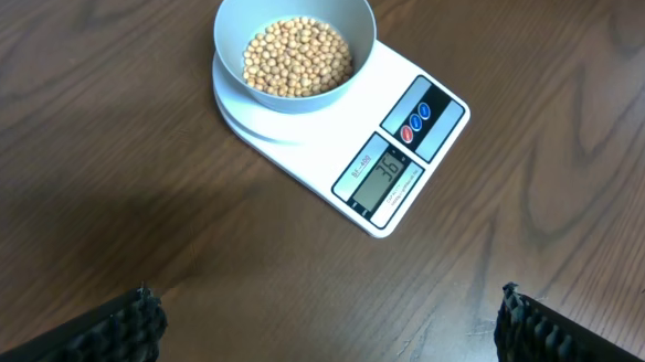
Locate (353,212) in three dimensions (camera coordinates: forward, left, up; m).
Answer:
(0.295, -0.026, -0.026)

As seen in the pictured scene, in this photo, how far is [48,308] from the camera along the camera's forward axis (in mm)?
285

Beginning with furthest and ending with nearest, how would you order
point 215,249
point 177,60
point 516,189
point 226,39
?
1. point 177,60
2. point 516,189
3. point 215,249
4. point 226,39

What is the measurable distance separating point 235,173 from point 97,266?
134 millimetres

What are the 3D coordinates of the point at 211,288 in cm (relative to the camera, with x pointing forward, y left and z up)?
(29.2, 9.0, -8.8)

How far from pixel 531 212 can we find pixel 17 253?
44.1 centimetres

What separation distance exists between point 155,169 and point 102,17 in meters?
0.179

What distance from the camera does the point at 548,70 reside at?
36.4 centimetres

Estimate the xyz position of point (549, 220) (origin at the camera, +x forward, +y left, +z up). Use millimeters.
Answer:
(316, -205, -35)

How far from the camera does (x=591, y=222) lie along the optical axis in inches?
12.47

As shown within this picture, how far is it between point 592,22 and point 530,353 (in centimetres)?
44.7

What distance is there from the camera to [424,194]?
1.049ft

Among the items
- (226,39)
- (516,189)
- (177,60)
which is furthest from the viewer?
(177,60)

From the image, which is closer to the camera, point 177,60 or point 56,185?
point 56,185

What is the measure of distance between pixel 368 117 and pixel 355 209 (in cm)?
8.3

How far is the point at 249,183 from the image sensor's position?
1.048ft

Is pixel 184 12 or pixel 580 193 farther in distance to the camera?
pixel 184 12

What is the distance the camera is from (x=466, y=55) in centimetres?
36.6

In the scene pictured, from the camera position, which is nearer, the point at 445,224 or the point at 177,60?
the point at 445,224

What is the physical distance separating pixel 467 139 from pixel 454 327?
0.556ft

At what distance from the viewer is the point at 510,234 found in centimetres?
31.1

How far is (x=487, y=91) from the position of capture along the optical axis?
35.4cm

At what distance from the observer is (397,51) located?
0.365 meters
